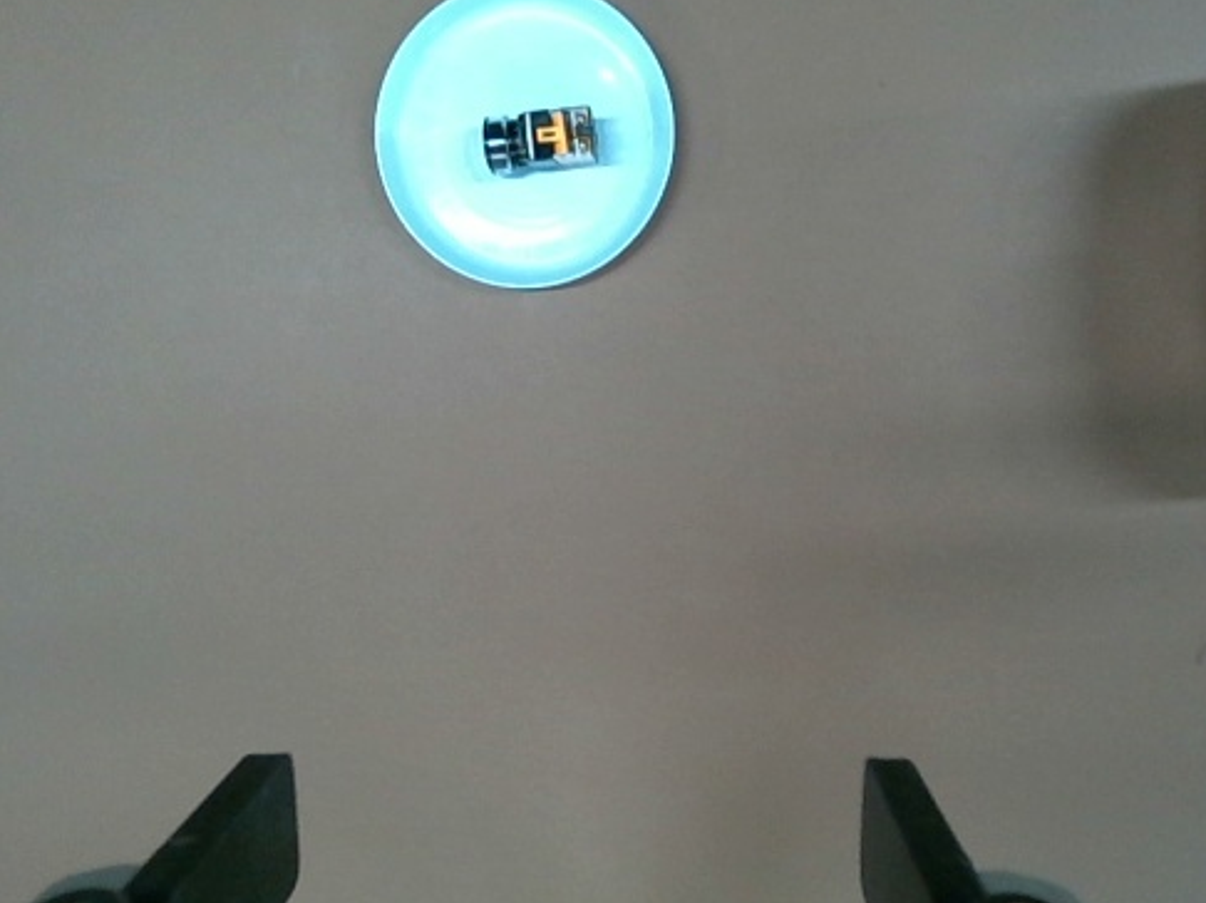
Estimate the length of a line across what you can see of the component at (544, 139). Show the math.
True size ≈ 6.8 cm
Opposite edges: (483, 148), (597, 133)
Size in the image = √((597 − 483)² + (148 − 133)²) = 115 px
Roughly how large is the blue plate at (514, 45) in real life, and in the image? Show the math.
True size ≈ 18.4 cm
Opposite edges: (418, 26), (632, 240)
Size in the image = √((632 − 418)² + (240 − 26)²) = 303 px
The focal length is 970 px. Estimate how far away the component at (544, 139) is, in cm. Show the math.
Depth = focal length × true size / size in the image = 970 × 6.8 / 115 = 57.4 cm
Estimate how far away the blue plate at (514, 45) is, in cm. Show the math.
Depth = focal length × true size / size in the image = 970 × 18.4 / 303 = 58.9 cm
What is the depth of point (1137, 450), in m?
0.613
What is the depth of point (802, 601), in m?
0.638
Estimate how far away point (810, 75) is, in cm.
59.3
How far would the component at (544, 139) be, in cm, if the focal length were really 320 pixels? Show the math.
Depth = focal length × true size / size in the image = 320 × 6.8 / 115 = 18.9 cm
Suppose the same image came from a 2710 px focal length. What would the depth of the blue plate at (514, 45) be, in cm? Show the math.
Depth = focal length × true size / size in the image = 2710 × 18.4 / 303 = 164.6 cm
